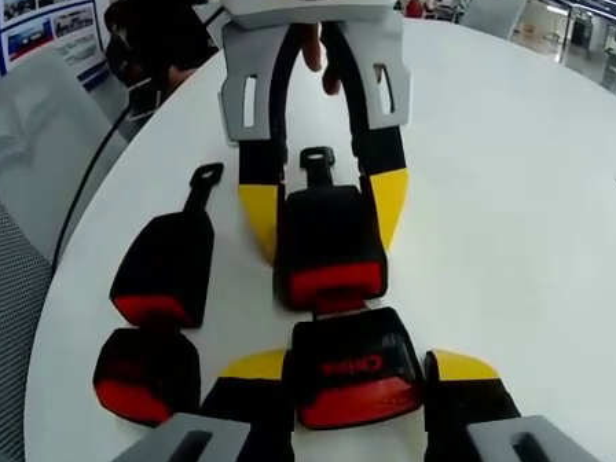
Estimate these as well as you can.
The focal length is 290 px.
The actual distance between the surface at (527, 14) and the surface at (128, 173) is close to 680.6 centimetres.
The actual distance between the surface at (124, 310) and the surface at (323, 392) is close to 10.9 centimetres.
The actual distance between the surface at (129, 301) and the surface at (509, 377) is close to 18.7 centimetres.
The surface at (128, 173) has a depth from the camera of 28.0 centimetres.
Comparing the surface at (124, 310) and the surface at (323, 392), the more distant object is the surface at (124, 310).
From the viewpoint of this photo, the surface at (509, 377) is 9.9 centimetres away.
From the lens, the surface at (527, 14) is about 326.4 centimetres away.
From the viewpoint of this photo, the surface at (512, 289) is 13.1 centimetres away.
